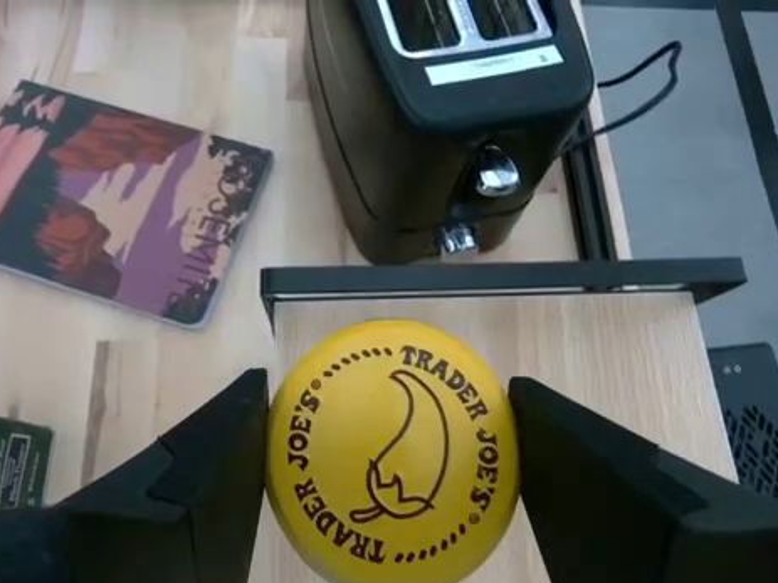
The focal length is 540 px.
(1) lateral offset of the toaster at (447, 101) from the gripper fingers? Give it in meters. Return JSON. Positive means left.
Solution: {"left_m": -0.042}
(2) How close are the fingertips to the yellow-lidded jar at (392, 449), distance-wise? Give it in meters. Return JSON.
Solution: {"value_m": 0.015}
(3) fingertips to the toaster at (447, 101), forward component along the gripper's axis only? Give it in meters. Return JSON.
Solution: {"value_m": 0.193}
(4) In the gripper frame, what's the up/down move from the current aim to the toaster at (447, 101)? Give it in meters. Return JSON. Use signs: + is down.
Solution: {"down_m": -0.057}
